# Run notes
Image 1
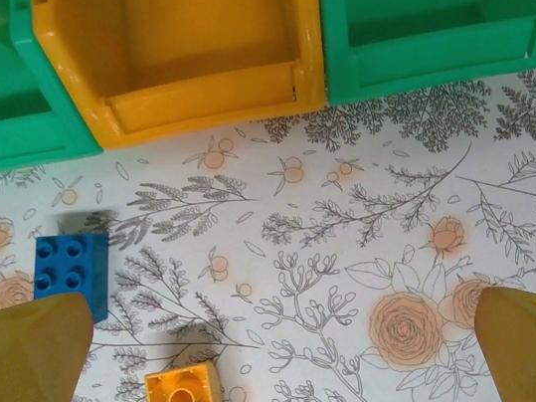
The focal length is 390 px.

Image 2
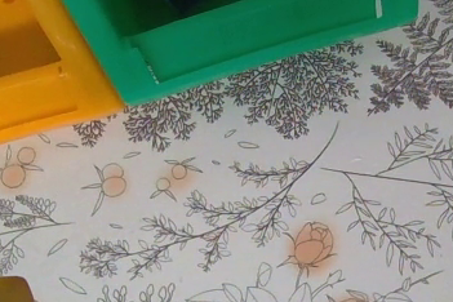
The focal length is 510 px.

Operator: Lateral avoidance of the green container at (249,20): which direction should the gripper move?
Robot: right
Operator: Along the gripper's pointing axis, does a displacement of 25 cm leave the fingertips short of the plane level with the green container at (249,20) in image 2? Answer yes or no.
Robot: no
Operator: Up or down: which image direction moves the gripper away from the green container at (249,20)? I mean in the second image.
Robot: down
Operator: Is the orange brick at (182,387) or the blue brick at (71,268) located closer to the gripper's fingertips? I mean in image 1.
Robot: the orange brick
